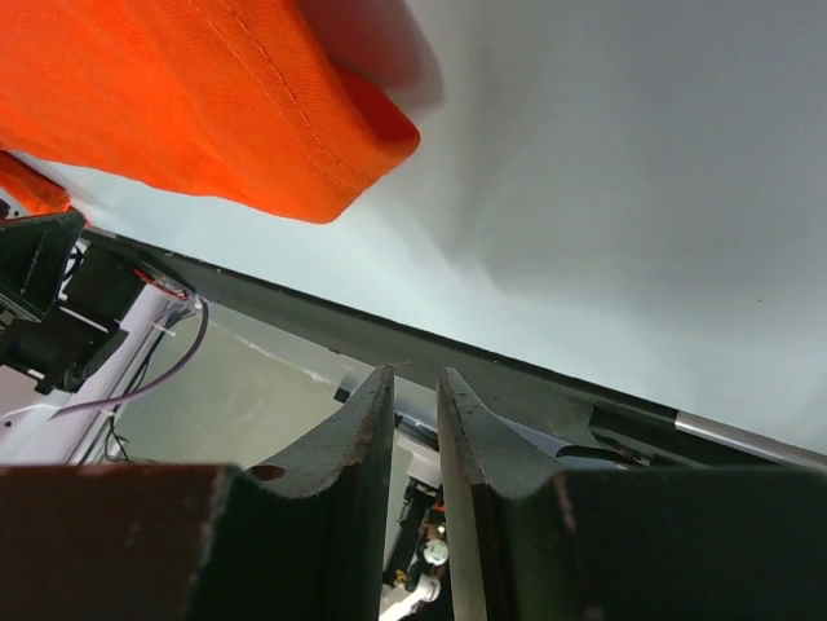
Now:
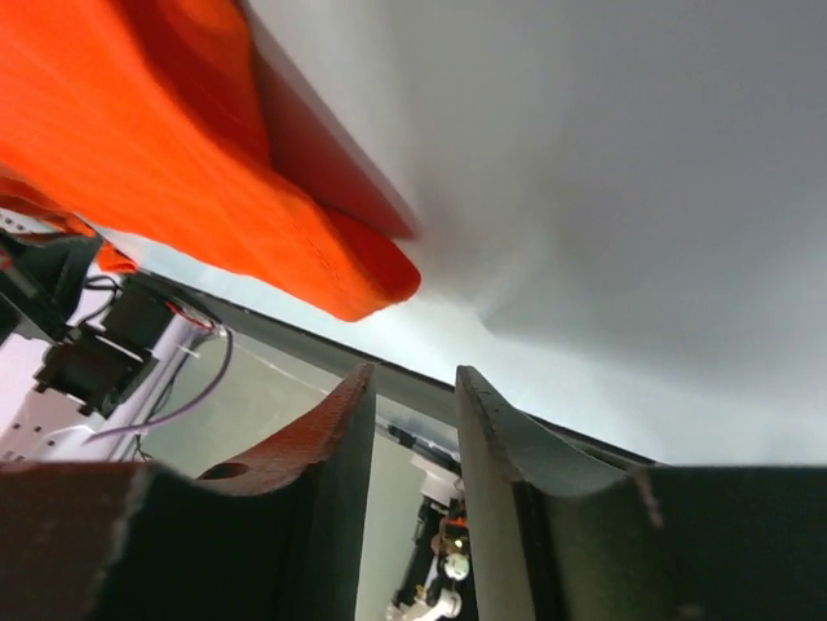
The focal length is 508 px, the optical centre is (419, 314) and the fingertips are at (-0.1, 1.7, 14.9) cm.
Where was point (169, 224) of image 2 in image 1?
[117, 137]
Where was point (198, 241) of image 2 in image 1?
[150, 155]
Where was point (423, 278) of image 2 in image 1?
[423, 141]
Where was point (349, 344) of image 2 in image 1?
[333, 297]
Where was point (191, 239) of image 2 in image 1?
[142, 155]
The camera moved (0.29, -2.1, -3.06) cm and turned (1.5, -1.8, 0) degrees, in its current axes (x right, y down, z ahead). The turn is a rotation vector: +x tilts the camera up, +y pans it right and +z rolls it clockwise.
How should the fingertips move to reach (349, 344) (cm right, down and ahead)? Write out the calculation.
Same point in image 1: (333, 297)
Lens distortion: small
Without the rotation = (333, 297) rotated by (-1.5, 1.8, 0) degrees = (349, 310)
Parallax in y = 310 - 344 = -34 px
Pixels from centre = 310 - 314 = -4 px
Depth = (focal length * move down - pixels from centre * move ahead) / parallax = (508 * (-2.1) - (-4) * (-3.06)) / (-34) = (-1066.8 - 12.24) / (-34) = -1079.04 / (-34) = 31.7 cm
Right of the camera = (x - centre x) * depth / focal length = (349 - 419) * 31.7 / 508 = -4.4 cm
Down from the camera = (y - centre y) * depth / focal length = (344 - 314) * 31.7 / 508 = 1.9 cm
Offset = (right, down, depth) - fingertips = (-4.4, 1.9, 31.7) - (-0.1, 1.7, 14.9) = (-4.3, 0.2, 16.8) cm
Between the fingers? no
